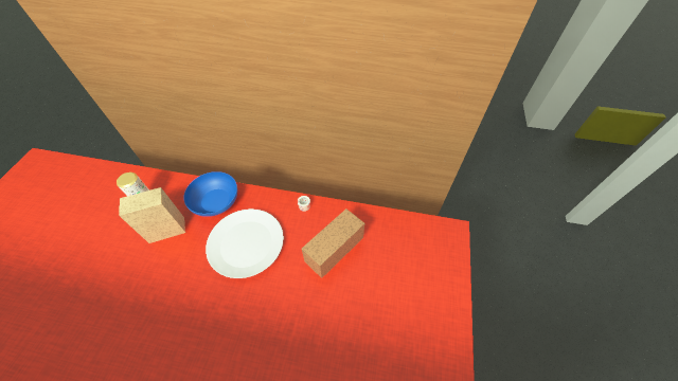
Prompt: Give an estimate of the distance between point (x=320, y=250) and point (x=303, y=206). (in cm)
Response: 18.4

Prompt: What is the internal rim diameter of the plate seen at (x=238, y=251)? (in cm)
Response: 20.6

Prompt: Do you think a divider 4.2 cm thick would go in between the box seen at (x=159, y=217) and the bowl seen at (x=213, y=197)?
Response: No.

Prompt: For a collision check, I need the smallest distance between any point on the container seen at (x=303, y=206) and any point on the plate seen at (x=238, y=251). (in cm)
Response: 7.6

